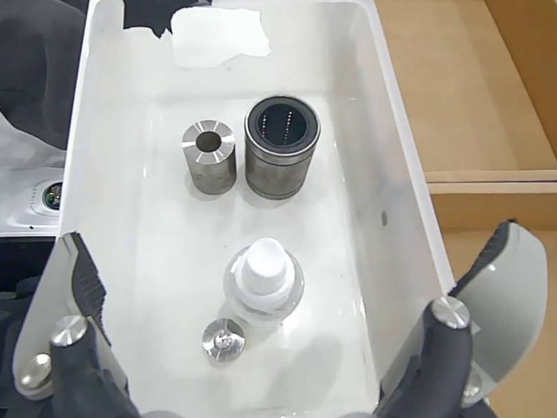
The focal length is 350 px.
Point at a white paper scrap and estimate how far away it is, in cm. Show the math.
Position in the image: (219, 35)
Edges: (171, 39), (265, 33)
Apparent size = sqrt((265 - 171)**2 + (39 - 33)**2) = 94 px
Physical size ~ 7.3 cm
Distance = focal length * physical size / apparent size = 350 * 7.3 / 94 = 27.2 cm
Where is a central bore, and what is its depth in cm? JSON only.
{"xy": [209, 142], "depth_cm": 25.6}
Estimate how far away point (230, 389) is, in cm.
23.4
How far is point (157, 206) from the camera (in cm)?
27.9
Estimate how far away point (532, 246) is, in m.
0.091
